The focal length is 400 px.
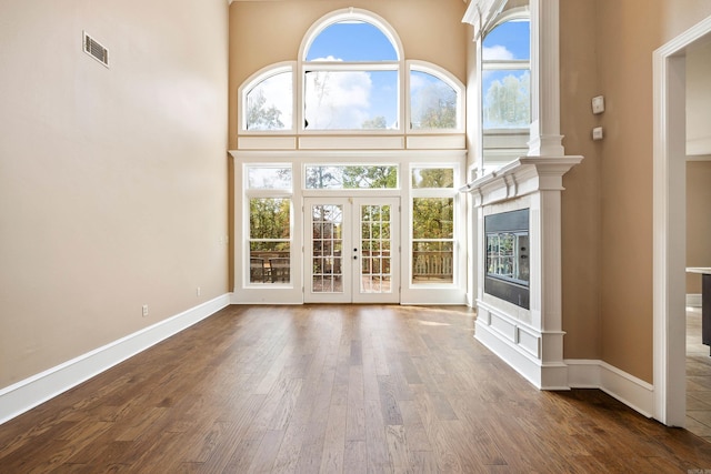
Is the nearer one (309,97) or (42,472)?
(42,472)

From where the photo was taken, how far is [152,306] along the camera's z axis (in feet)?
15.1

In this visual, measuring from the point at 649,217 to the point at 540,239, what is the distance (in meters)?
0.75

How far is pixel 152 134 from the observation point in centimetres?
464

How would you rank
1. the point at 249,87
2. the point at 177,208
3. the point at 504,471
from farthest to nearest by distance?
the point at 249,87, the point at 177,208, the point at 504,471

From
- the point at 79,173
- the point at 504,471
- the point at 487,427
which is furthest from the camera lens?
the point at 79,173

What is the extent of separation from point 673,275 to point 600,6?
7.33 ft

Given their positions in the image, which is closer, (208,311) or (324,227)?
(208,311)

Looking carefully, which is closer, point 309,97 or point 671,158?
point 671,158

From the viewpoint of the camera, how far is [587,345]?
10.7ft

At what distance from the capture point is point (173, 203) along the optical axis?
16.8 ft

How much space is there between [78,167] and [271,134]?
4.19 meters

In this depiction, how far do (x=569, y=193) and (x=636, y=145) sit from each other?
0.58 m

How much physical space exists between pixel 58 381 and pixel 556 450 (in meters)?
3.58

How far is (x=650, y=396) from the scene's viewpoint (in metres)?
2.69

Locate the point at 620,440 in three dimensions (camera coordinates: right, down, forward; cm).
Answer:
(158, 121, 237)

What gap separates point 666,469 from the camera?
206 centimetres

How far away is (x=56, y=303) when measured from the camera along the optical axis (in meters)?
3.14

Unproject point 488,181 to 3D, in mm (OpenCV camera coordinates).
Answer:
(1400, -586, 4203)

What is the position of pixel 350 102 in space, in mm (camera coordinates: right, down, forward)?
(-93, -2500, 7410)

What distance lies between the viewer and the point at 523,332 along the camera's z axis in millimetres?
3559

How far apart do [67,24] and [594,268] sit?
481 centimetres

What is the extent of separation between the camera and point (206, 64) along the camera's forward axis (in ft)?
20.5
